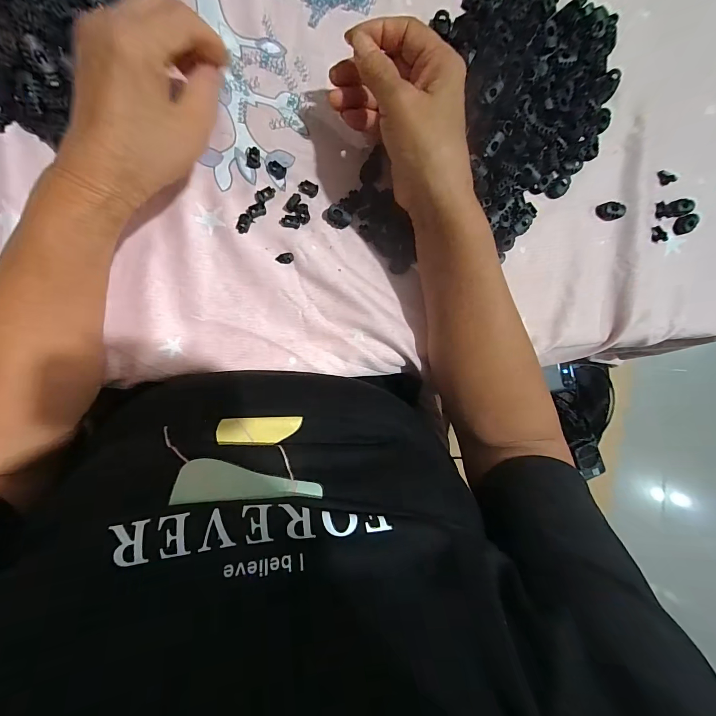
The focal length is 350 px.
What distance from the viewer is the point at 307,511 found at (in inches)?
6.91

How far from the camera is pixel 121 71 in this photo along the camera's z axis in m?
0.192

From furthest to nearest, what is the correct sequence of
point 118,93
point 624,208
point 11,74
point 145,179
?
1. point 624,208
2. point 11,74
3. point 145,179
4. point 118,93

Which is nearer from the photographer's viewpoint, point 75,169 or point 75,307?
point 75,169

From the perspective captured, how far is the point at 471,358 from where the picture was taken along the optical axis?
0.935ft

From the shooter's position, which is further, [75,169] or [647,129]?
[647,129]

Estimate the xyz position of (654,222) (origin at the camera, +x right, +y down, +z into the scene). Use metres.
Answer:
(0.310, -0.142, 0.364)

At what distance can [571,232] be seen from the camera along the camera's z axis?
13.83 inches

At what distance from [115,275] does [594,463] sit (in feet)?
2.273

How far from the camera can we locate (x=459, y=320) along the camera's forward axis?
0.909 feet

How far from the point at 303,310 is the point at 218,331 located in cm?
7.4

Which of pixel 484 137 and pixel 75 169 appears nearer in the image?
pixel 75 169

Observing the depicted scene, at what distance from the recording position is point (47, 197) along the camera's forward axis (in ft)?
0.686

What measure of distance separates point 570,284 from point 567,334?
50 millimetres

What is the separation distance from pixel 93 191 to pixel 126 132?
0.041m

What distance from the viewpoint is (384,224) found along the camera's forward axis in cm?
31.6

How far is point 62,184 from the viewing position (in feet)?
0.681

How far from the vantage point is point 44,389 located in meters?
0.231

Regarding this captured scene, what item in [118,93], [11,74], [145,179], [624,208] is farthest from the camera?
[624,208]

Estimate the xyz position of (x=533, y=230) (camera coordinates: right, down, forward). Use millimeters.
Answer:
(172, -125, 340)

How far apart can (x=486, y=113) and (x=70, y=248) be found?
0.340 metres

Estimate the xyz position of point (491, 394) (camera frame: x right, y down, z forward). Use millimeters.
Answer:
(110, 30, 286)

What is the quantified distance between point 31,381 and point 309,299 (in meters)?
0.198
